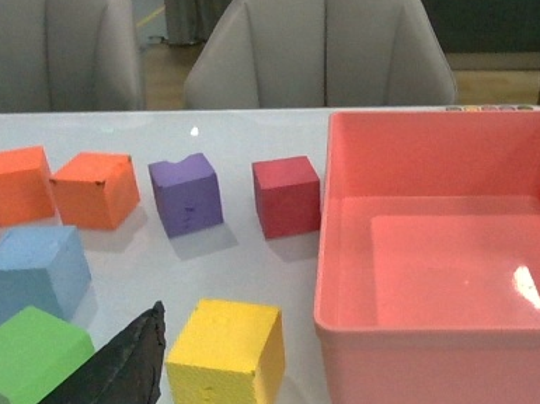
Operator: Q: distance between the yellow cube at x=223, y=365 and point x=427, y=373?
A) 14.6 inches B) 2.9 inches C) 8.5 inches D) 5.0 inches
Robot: D)
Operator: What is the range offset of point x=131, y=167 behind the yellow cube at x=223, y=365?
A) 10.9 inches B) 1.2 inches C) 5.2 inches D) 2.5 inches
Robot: A)
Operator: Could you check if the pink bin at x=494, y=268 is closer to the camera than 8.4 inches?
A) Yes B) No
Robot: B)
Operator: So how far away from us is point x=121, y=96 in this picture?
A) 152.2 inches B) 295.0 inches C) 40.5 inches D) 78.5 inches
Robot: C)
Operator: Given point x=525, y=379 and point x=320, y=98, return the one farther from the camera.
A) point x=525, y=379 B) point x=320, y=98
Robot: B)
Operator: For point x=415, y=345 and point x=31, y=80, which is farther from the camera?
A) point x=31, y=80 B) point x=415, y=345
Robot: A)
